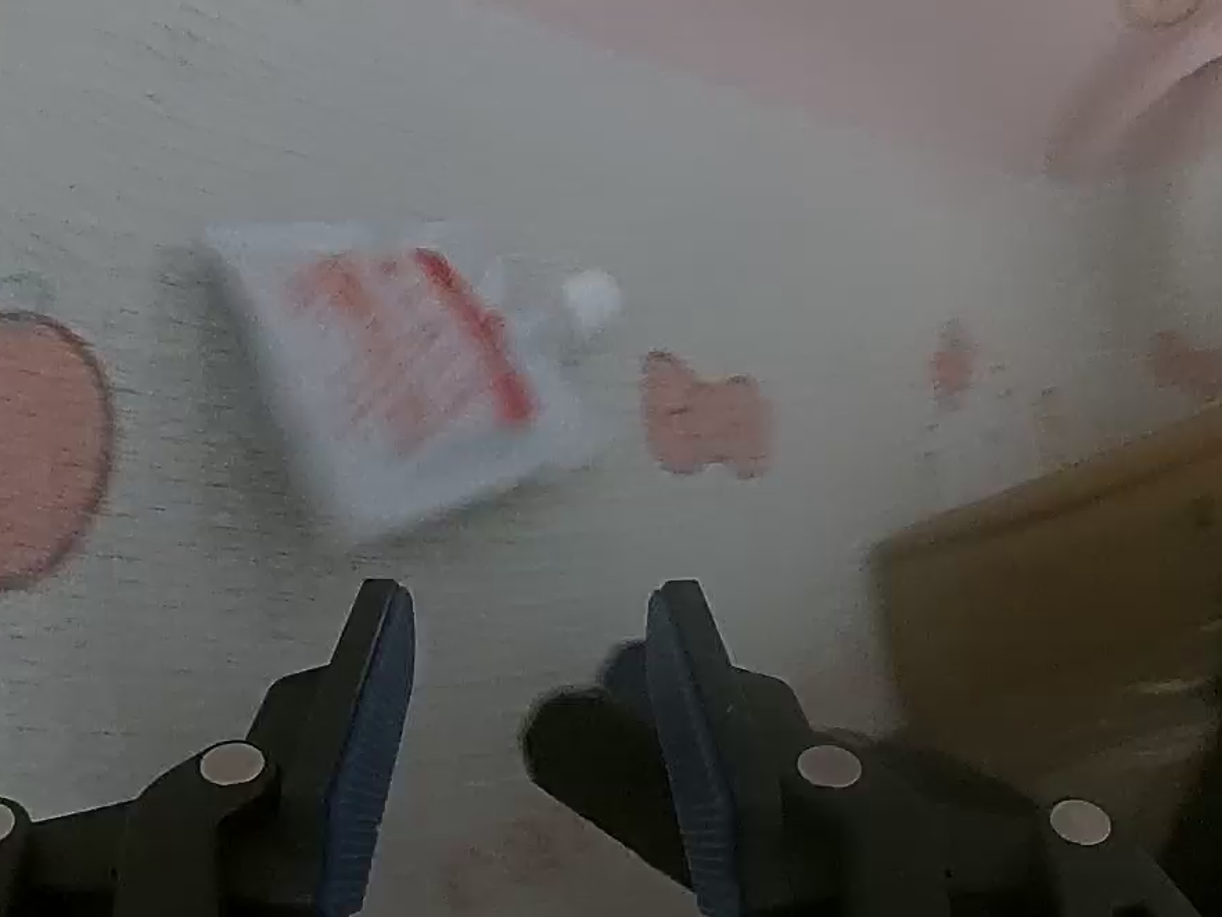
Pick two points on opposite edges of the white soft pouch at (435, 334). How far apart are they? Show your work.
True size ≈ 6.6 cm
Edge pixels: (397, 229), (493, 494)
Size in the image = sqrt((493 - 397)^2 + (494 - 229)^2) = 282 px
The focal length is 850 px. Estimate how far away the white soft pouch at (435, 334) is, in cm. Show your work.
Depth = focal length * true size / size in the image = 850 * 6.6 / 282 = 19.9 cm
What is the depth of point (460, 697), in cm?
17.7
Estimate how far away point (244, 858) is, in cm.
6.7
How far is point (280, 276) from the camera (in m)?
0.175
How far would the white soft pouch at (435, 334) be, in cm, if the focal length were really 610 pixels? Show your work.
Depth = focal length * true size / size in the image = 610 * 6.6 / 282 = 14.3 cm
